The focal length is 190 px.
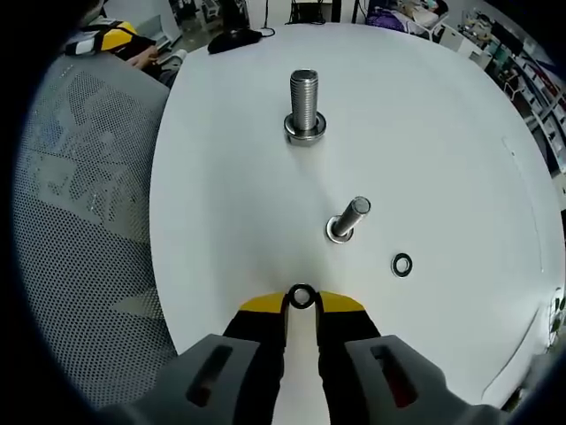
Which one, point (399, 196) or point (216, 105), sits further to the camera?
point (216, 105)

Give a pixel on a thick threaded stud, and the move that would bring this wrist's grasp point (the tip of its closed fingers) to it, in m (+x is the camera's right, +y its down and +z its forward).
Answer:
[303, 103], offset (-0.005, -0.133, -0.011)

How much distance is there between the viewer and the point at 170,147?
17.3 cm

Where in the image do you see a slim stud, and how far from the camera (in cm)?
(348, 220), 9.2 cm

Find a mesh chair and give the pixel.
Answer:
(80, 212)

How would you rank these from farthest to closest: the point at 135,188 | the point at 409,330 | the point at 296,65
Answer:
the point at 296,65, the point at 135,188, the point at 409,330

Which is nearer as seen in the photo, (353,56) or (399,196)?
(399,196)

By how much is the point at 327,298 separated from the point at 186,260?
0.116 m

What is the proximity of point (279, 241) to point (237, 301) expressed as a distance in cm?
5.7

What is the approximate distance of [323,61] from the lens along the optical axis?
209 millimetres

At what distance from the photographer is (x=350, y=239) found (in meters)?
0.134

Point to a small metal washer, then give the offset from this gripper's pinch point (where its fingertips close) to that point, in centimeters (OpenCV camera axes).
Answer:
(302,297), offset (-0.6, 0.4, -0.6)

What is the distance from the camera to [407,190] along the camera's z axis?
143mm

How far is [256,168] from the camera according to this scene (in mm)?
155

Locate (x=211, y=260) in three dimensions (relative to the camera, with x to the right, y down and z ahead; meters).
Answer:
(-0.065, 0.038, 0.133)

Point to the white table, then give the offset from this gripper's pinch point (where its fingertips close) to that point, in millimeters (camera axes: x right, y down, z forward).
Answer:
[221,204], offset (-71, -61, 19)

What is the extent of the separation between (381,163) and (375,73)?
0.172 metres

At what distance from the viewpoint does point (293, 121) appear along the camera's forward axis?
14.5 centimetres

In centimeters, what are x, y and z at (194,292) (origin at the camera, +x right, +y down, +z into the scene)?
(-8.1, 6.5, 12.6)

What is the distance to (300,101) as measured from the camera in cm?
11.6

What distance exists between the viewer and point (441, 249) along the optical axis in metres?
0.126

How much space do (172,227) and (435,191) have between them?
0.247m
